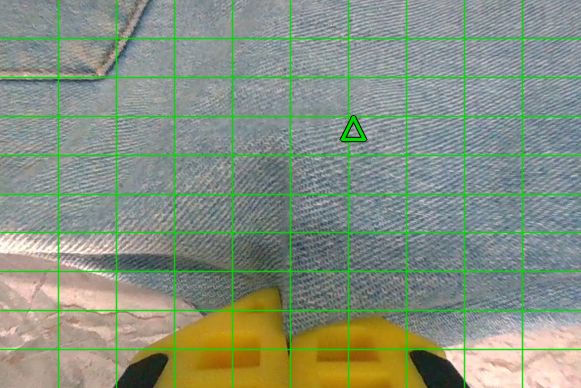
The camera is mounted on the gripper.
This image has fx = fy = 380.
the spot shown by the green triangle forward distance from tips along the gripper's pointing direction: 0.6 inches
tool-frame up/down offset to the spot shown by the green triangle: Up: 1.6 inches
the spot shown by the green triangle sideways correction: Right: 0.6 inches
